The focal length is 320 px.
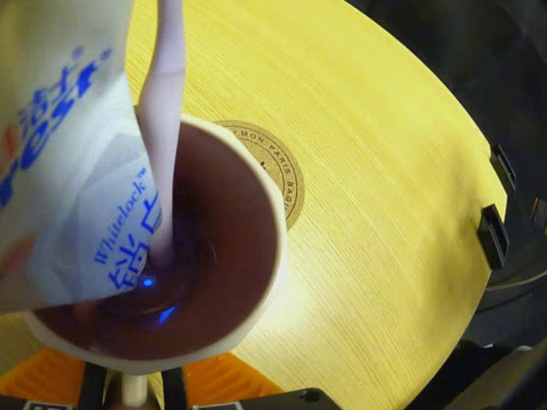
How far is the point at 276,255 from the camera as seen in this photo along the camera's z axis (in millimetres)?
89

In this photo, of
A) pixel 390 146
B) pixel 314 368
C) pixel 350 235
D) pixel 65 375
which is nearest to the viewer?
pixel 65 375

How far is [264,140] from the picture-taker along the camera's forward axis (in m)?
0.227

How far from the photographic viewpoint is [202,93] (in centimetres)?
21.6

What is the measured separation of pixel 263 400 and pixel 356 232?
0.184 meters

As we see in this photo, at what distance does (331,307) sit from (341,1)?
1.702 feet

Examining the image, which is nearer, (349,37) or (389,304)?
(389,304)

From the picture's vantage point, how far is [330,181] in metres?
0.246

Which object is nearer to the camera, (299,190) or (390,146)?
(299,190)

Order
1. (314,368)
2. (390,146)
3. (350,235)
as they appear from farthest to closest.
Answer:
1. (390,146)
2. (350,235)
3. (314,368)

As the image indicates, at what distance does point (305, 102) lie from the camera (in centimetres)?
26.3

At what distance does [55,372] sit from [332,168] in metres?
0.235

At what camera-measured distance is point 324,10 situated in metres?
0.376

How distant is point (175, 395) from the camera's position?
3.09 inches

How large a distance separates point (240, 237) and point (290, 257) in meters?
0.112

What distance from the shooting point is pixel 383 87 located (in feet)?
1.124

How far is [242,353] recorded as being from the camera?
0.583 ft

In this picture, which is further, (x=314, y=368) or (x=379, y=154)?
(x=379, y=154)

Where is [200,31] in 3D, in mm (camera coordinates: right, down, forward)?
(-50, -181, 241)

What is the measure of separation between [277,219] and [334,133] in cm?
19.7

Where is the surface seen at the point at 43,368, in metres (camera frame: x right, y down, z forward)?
(-0.070, 0.069, 0.072)

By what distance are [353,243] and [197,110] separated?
0.163 metres

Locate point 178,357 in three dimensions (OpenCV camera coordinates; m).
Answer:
(-0.021, 0.047, 0.072)
